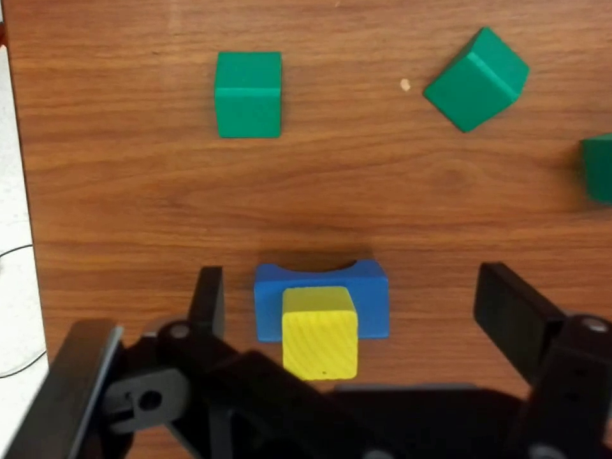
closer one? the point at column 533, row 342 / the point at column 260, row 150 The point at column 533, row 342.
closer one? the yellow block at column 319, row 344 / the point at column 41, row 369 The yellow block at column 319, row 344.
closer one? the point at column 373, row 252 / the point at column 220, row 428 The point at column 220, row 428.
